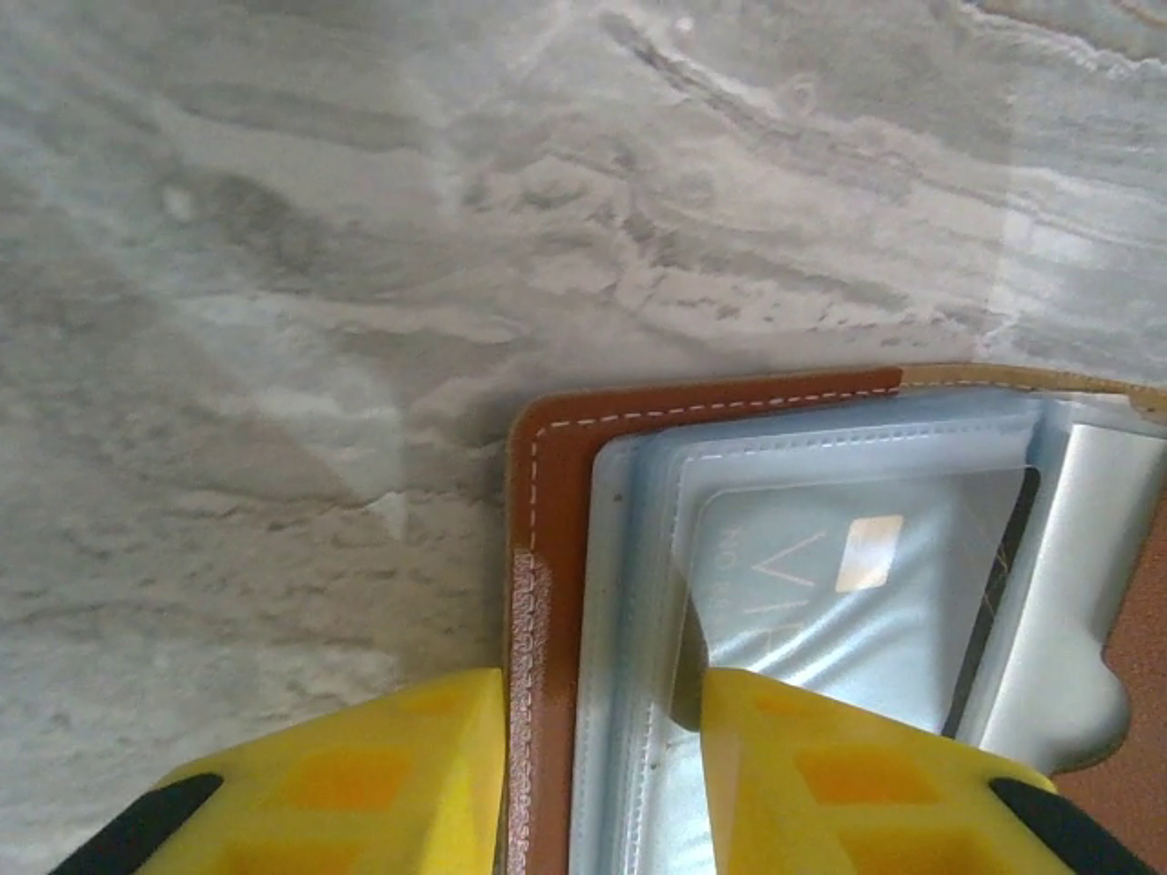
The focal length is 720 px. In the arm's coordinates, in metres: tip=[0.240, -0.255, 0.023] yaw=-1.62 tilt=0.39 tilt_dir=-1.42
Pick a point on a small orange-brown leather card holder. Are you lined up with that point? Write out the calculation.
Small orange-brown leather card holder: at (560, 432)
Where the gripper would land: (602, 707)
Offset right in the image ≈ -0.004 m
Offset up in the image ≈ 0.038 m
Image right, in the arm's axes = (cos(yaw), sin(yaw)) = (cos(-1.62), sin(-1.62)) = (-0.049, -0.999)
Image up, in the arm's axes = (-sin(yaw), cos(yaw)) = (0.999, -0.049)
Move = offset right × image right + offset up × image up = -0.004 × (-0.049, -0.999) + 0.038 × (0.999, -0.049) = (0.038, 0.002) m
New position = tip + move = (0.240, -0.255) + (0.038, 0.002) = (0.278, -0.253) m
Distance to move = √(0.038² + 0.002²) = 0.038 m
Lined up (within 0.02 m)? 0.038 ≥ 0.02, so no
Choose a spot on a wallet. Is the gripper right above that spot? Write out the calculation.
Wallet: at (921, 545)
Where the gripper would land: (602, 707)
Offset right in the image ≈ 0.047 m
Offset up in the image ≈ 0.016 m
Image right, in the arm's axes = (cos(yaw), sin(yaw)) = (cos(-1.62), sin(-1.62)) = (-0.049, -0.999)
Image up, in the arm's axes = (-sin(yaw), cos(yaw)) = (0.999, -0.049)
Move = offset right × image right + offset up × image up = 0.047 × (-0.049, -0.999) + 0.016 × (0.999, -0.049) = (0.014, -0.048) m
New position = tip + move = (0.240, -0.255) + (0.014, -0.048) = (0.254, -0.303) m
Distance to move = √(0.014² + (-0.048)²) = 0.050 m
Lined up (within 0.02 m)? 0.050 ≥ 0.02, so no
